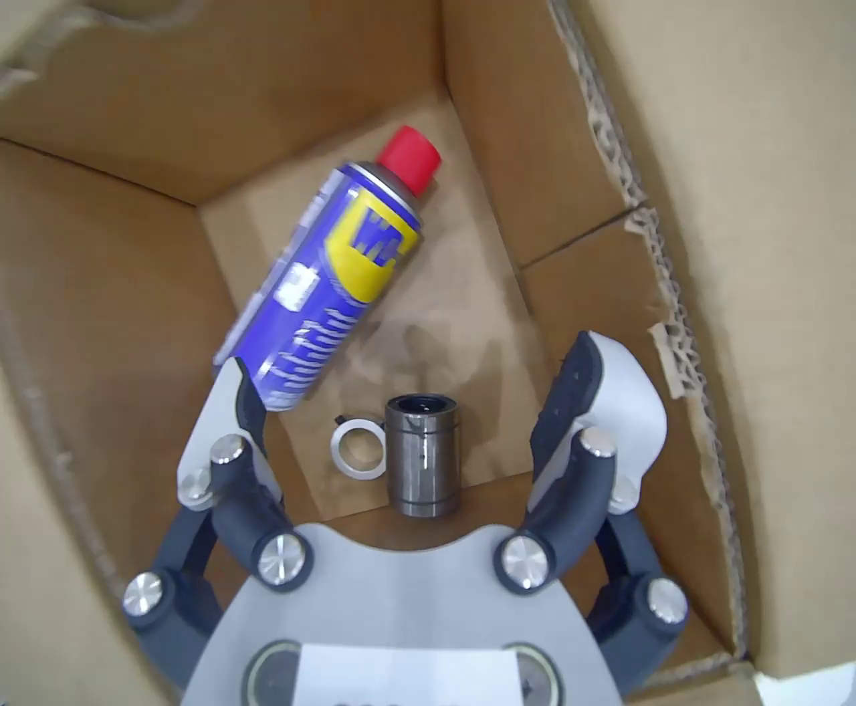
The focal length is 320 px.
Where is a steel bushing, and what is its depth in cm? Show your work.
Pixel: (421, 455)
Endpoints: (385, 457), (459, 454)
Size in the image = √((459 − 385)² + (457 − 454)²) = 74 px
Actual size ≈ 4.9 cm
Distance = focal length × actual size ÷ size in the image = 320 × 4.9 ÷ 74 = 21.2 cm
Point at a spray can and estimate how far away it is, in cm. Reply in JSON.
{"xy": [336, 268], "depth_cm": 18.2}
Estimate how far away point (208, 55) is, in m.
0.137
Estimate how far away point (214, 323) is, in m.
0.237
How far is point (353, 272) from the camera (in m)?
0.185
